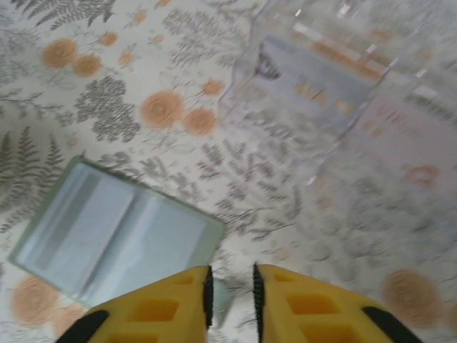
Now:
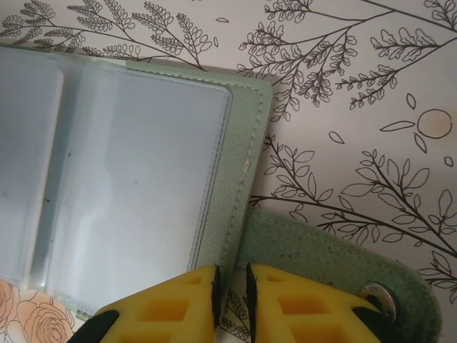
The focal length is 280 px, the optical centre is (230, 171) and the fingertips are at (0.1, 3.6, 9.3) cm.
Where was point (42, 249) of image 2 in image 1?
[93, 277]
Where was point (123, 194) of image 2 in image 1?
[147, 256]
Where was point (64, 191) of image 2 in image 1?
[115, 249]
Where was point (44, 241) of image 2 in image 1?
[96, 273]
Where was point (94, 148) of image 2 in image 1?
[137, 232]
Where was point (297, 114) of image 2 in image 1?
[232, 238]
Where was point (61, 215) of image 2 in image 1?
[109, 261]
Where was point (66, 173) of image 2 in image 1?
[119, 240]
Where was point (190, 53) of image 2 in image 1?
[193, 200]
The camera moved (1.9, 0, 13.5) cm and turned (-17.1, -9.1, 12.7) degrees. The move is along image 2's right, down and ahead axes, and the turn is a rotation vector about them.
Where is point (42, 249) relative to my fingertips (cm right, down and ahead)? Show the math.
Match in image 1: (93, 277)
Lens distortion: small
Corrected for the turn = (93, 277) rotated by (17.1, 9.1, -12.7) degrees = (166, 205)
Disparity in x = 166 - 42 = 124 px
Pixels from centre = 166 - 230 = -64 px
Depth = (focal length · move right - pixels from centre · move ahead) / disparity = (280 · 1.9 - (-64) · 13.5) / 124 = (532 - (-864)) / 124 = 1396 / 124 = 11.3 cm
Right of the camera = (x - centre x) · depth / focal length = (42 - 230) · 11.3 / 280 = -7.6 cm
Down from the camera = (y - centre y) · depth / focal length = (249 - 171) · 11.3 / 280 = 3.1 cm
From the fingertips = (right, down, depth) - fingertips = (-7.6, 3.1, 11.3) - (0.1, 3.6, 9.3) = (-7.7, -0.5, 2.0) cm
Between the fingers? no
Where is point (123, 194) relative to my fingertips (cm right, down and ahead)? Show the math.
Match in image 1: (147, 256)
Lens distortion: small
Corrected for the turn = (147, 256) rotated by (17.1, 9.1, -12.7) degrees = (206, 179)
Disparity in x = 206 - 123 = 83 px
Pixels from centre = 206 - 230 = -24 px
Depth = (focal length · move right - pixels from centre · move ahead) / disparity = (280 · 1.9 - (-24) · 13.5) / 83 = (532 - (-324)) / 83 = 856 / 83 = 10.3 cm
Right of the camera = (x - centre x) · depth / focal length = (123 - 230) · 10.3 / 280 = -3.9 cm
Down from the camera = (y - centre y) · depth / focal length = (194 - 171) · 10.3 / 280 = 0.8 cm
From the fingertips = (right, down, depth) - fingertips = (-3.9, 0.8, 10.3) - (0.1, 3.6, 9.3) = (-4.0, -2.8, 1.0) cm
Between the fingers? no
